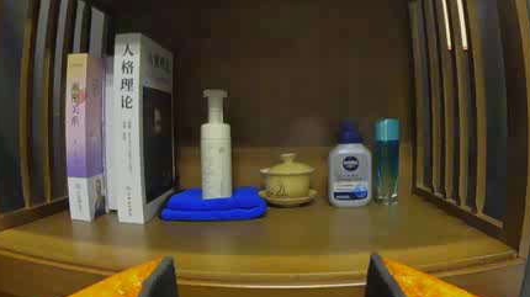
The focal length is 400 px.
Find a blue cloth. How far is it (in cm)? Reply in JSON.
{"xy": [190, 206], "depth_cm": 48.2}
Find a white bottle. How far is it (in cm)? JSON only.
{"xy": [212, 132], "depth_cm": 55.4}
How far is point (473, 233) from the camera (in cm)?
37.6
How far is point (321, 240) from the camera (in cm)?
40.0
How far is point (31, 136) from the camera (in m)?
0.424
